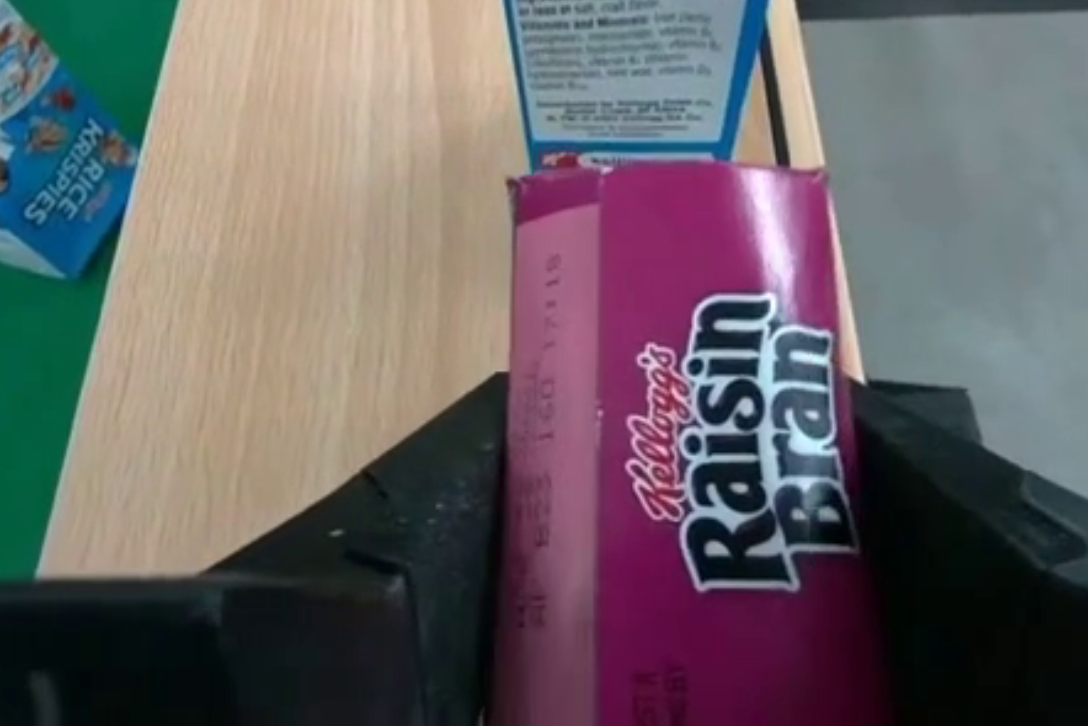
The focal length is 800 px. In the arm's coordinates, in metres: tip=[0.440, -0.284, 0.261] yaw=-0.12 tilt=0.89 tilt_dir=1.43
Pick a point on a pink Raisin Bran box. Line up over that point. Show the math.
Pink Raisin Bran box: at (675, 458)
Going straight down, the gripper lands at: (685, 411)
Offset right in the image ≈ -0.004 m
Offset up in the image ≈ -0.015 m
Image right, in the arm's axes = (cos(yaw), sin(yaw)) = (cos(-0.12), sin(-0.12)) = (0.993, -0.120)
Image up, in the arm's axes = (-sin(yaw), cos(yaw)) = (0.120, 0.993)
Move = offset right · image right + offset up · image up = -0.004 · (0.993, -0.120) + (-0.015) · (0.120, 0.993) = (-0.006, -0.014) m
Goal = tip + move = (0.440, -0.284) + (-0.006, -0.014) = (0.434, -0.298) m
Length of the move = √((-0.006)² + (-0.014)²) = 0.015 m
Lined up before the move (within 0.02 m)? 0.015 < 0.02, so yes
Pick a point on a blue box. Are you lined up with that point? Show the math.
Blue box: at (636, 13)
Going straight down, the gripper lands at: (685, 411)
Offset right in the image ≈ -0.006 m
Offset up in the image ≈ 0.060 m
Image right, in the arm's axes = (cos(yaw), sin(yaw)) = (cos(-0.12), sin(-0.12)) = (0.993, -0.120)
Image up, in the arm's axes = (-sin(yaw), cos(yaw)) = (0.120, 0.993)
Move = offset right · image right + offset up · image up = -0.006 · (0.993, -0.120) + 0.060 · (0.120, 0.993) = (0.001, 0.060) m
Goal = tip + move = (0.440, -0.284) + (0.001, 0.060) = (0.441, -0.224) m
Length of the move = √(0.001² + 0.060²) = 0.060 m
Lined up (within 0.02 m)? 0.060 ≥ 0.02, so no
